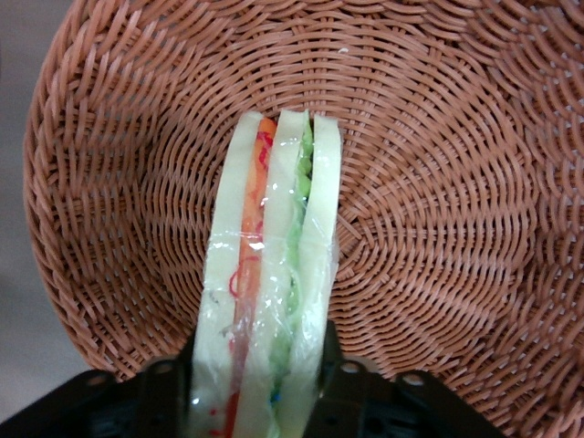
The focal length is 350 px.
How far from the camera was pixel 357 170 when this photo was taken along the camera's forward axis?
18.4 cm

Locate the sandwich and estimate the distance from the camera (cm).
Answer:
(274, 274), 12.5 cm

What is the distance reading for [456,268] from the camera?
19.0 cm

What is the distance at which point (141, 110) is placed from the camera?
0.592ft

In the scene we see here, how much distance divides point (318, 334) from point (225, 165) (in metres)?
0.072

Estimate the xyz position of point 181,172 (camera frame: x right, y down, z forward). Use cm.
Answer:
(-6.3, -2.8, 19.7)

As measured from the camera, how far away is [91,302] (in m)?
0.195

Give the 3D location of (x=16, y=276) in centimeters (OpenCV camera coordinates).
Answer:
(-19.6, 3.7, 24.8)

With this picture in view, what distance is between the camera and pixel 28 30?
19.6 cm

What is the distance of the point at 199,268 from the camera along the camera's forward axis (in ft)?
0.699

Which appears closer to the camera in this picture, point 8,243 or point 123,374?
point 123,374

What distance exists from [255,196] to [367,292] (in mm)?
102

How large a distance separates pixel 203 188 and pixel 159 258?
0.180ft

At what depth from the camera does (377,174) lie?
0.601 feet

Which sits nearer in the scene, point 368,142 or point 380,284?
point 368,142

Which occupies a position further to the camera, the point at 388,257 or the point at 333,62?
the point at 388,257

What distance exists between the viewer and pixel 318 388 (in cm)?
12.2

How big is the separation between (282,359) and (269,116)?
0.388 ft
